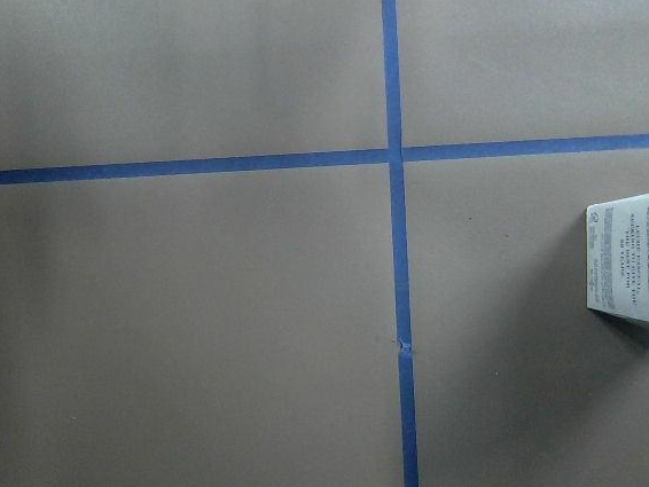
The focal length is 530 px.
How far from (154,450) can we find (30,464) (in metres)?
0.092

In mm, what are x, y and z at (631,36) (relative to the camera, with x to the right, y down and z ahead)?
(209, -142, 366)

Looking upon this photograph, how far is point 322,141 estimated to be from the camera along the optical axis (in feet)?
1.222

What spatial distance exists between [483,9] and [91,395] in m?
0.386

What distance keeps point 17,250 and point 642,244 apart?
40.6 centimetres

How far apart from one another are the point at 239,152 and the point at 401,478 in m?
0.255

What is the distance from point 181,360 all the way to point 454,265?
0.203m

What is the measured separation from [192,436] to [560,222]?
0.976 ft

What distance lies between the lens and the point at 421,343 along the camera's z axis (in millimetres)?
372

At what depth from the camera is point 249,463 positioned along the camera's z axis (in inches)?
14.83

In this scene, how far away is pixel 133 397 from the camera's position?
1.241 feet

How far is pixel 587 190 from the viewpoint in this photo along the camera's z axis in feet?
1.208

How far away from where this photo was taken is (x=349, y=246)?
0.373 metres

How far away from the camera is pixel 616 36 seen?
366 mm

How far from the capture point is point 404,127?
0.371m

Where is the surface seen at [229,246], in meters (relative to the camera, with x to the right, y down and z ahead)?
(-0.067, 0.002, 0.375)

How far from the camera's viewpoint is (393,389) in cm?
37.3

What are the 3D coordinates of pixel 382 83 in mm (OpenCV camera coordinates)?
(40, -111, 371)
